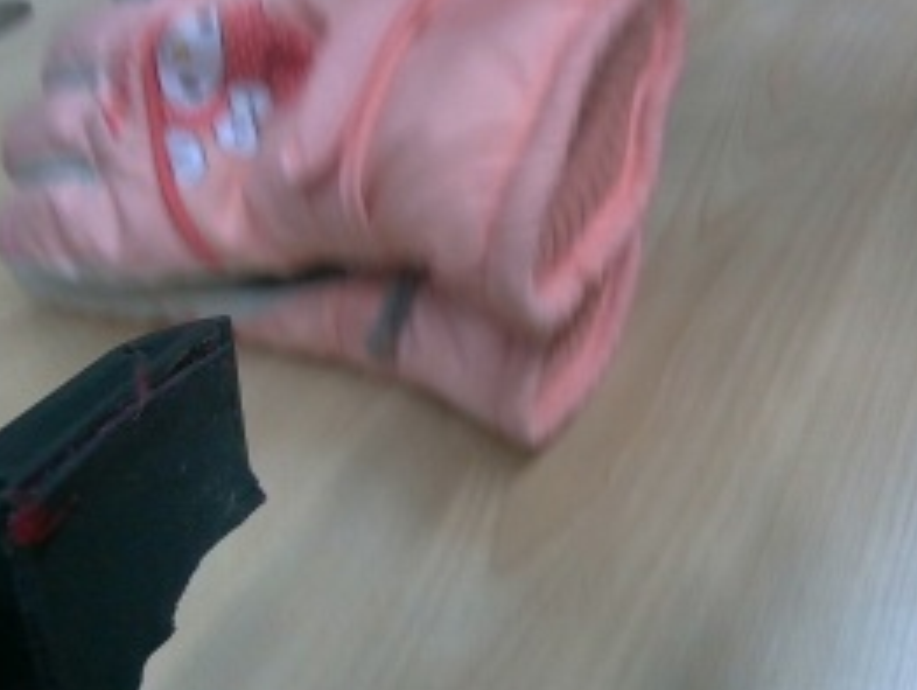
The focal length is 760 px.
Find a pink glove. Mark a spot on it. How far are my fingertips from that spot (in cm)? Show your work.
Where the fingertips would meet: at (600, 376), depth ≈ 11.4 cm
Pink glove: at (397, 120), depth ≈ 16.5 cm
Forward = object depth - fingertip depth = 16.5 - 11.4 = 5.1 cm
Right of the fingertips ≈ -4.0 cm
Down from the fingertips ≈ -5.2 cm
Total distance = sqrt(forward^2 + right^2 + down^2) = sqrt(5.1^2 + (-4.0)^2 + (-5.2)^2) = 8.3 cm
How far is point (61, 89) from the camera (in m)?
0.198
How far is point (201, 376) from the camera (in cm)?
8.0
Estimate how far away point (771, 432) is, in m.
0.197
